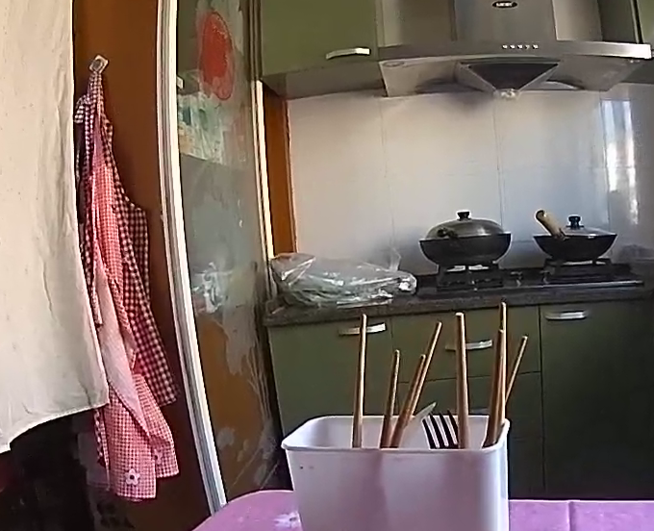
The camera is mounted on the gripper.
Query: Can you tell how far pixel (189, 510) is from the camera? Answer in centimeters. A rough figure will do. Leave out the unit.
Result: 139
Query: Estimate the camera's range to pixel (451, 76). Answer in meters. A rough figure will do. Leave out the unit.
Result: 2.15
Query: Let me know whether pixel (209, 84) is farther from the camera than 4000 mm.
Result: no
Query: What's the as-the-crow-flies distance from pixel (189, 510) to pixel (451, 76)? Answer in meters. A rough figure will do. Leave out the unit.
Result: 1.73
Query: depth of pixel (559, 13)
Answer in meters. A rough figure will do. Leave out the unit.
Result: 2.25
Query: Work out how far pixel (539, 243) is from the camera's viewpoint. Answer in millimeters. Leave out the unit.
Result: 2059
